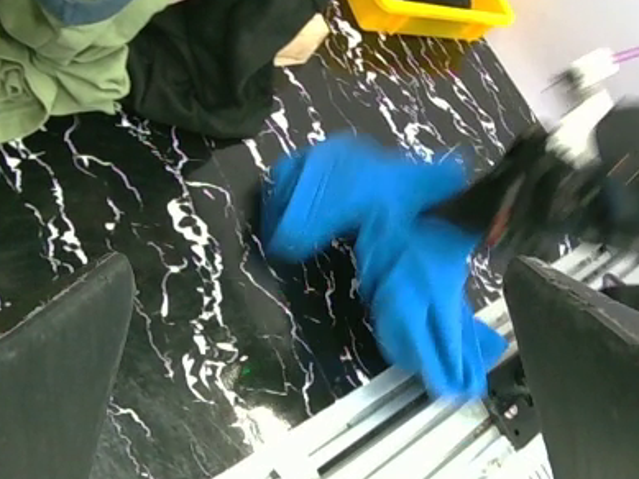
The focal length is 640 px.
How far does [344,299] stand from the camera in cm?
57.3

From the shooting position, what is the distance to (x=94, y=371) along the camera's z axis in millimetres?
126

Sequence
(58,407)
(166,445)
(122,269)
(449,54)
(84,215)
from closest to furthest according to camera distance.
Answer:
(58,407) < (122,269) < (166,445) < (84,215) < (449,54)

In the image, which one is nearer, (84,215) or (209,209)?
(84,215)

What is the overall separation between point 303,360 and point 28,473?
0.431 metres

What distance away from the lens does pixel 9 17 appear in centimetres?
36.9

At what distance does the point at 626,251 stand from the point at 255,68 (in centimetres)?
29.7

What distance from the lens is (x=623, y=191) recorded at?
368 mm

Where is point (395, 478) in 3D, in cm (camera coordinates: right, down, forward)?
(6.0, 19.0, 52.3)

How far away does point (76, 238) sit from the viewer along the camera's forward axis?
0.470 meters

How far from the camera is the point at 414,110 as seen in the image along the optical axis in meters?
0.745

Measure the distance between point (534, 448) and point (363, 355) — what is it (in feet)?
0.653

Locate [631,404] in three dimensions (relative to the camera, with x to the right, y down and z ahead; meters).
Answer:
(0.045, 0.024, 0.092)

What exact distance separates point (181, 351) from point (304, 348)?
0.343 feet

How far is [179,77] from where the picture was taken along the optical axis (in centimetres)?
51.5

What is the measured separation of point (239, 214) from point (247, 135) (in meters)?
0.082

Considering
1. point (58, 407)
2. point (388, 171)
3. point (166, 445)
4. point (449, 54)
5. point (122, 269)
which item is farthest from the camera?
point (449, 54)

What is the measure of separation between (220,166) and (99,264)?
17.17 inches

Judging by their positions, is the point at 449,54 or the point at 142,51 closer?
the point at 142,51

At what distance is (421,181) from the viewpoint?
53.1 centimetres

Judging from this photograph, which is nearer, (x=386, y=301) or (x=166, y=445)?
(x=166, y=445)

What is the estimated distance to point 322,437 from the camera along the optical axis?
0.507 metres

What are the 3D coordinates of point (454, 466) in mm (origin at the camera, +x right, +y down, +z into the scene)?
(115, 193, 557)
